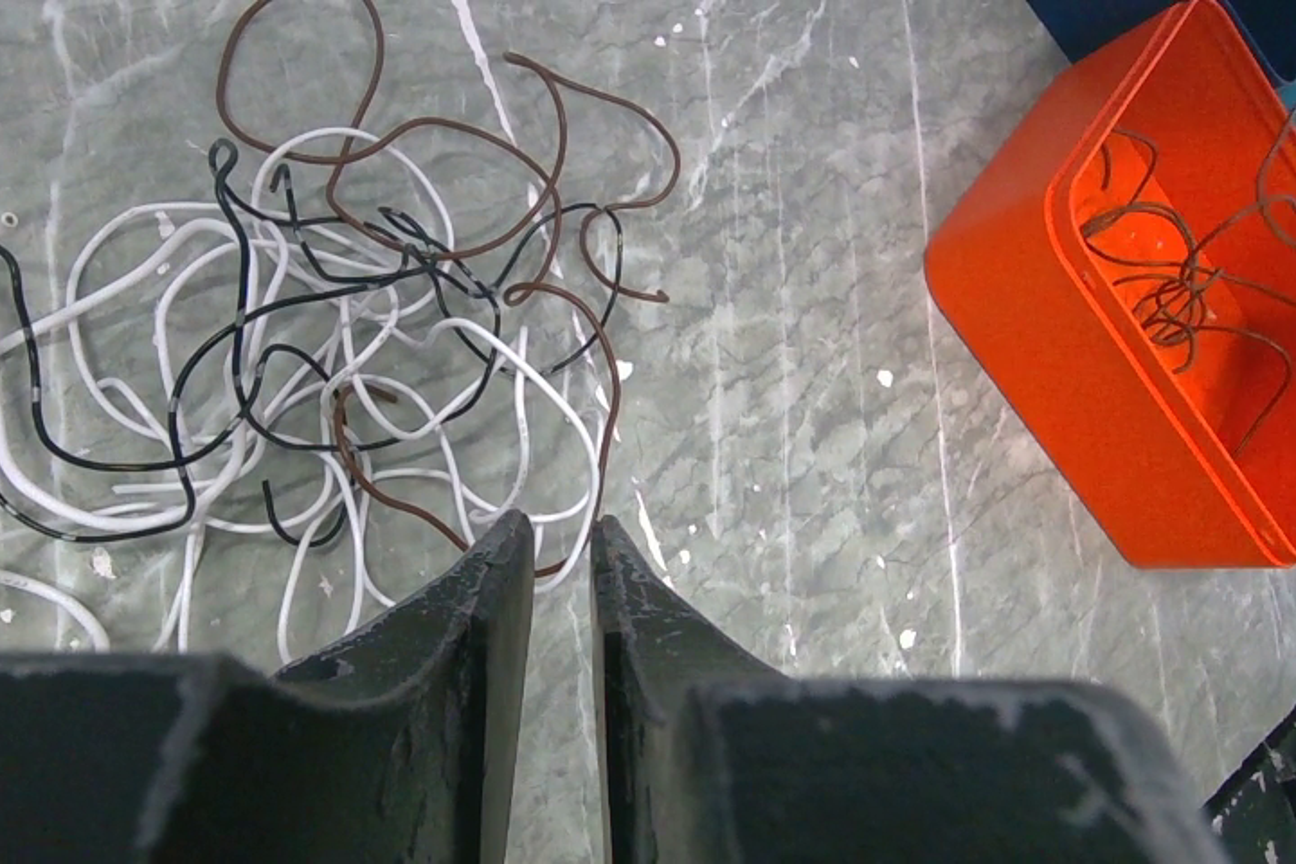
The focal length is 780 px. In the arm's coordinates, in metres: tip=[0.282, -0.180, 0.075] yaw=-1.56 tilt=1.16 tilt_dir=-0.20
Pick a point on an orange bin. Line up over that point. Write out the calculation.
Orange bin: pixel (1201, 504)
Where the gripper would land: (460, 552)
Offset right in the image: about 0.274 m
Offset up in the image: about 0.027 m
Image right, in the arm's axes = (cos(yaw), sin(yaw)) = (cos(-1.56), sin(-1.56)) = (0.011, -1.000)
Image up, in the arm's axes = (-sin(yaw), cos(yaw)) = (1.000, 0.011)
Move = offset right * image right + offset up * image up = 0.274 * (0.011, -1.000) + 0.027 * (1.000, 0.011) = (0.030, -0.274) m
New position = tip + move = (0.282, -0.180) + (0.030, -0.274) = (0.312, -0.454) m
Distance to move = sqrt(0.030^2 + (-0.274)^2) = 0.276 m
Lined up before moving (within 0.02 m)? 0.276 >= 0.02, so no
